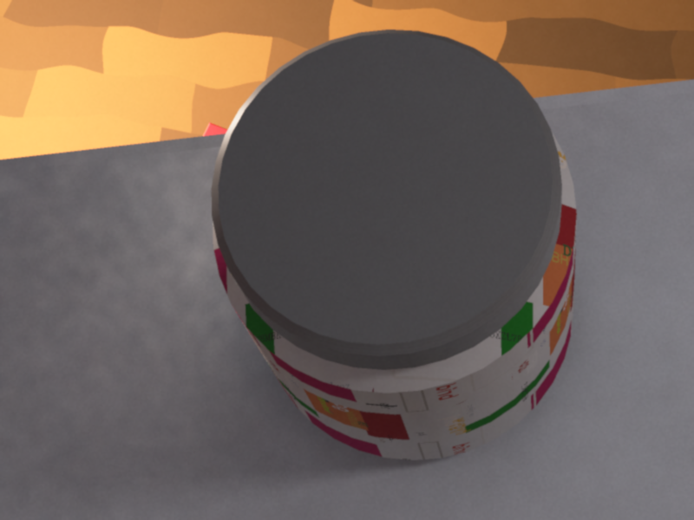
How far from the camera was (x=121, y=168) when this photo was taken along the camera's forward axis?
1.531 feet

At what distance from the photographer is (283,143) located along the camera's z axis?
0.358m

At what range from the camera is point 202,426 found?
437mm

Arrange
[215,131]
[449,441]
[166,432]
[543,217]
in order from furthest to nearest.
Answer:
[215,131] → [166,432] → [449,441] → [543,217]

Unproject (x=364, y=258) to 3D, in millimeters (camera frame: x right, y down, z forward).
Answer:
(4, 0, 346)

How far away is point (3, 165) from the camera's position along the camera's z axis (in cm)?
47.2

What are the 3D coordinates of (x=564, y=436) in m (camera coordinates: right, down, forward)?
(0.058, 0.047, 0.424)

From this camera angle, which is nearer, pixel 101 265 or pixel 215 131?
pixel 101 265

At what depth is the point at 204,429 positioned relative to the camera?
0.437m

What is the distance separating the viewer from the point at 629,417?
42.3 cm

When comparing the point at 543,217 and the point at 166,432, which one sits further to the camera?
the point at 166,432

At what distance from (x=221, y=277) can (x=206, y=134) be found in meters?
0.509

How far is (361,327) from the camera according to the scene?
34.1 centimetres

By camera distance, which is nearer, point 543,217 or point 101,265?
point 543,217

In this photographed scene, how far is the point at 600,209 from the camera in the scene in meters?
0.444

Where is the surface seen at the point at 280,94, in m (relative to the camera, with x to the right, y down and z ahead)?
(-0.015, -0.038, 0.362)

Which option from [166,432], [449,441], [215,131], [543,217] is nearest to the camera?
[543,217]

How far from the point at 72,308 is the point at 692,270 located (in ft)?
0.571

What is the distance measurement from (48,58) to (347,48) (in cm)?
67.6

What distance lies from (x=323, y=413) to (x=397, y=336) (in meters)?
0.065

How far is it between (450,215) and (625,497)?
0.367 ft

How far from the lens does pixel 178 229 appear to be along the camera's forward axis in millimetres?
458
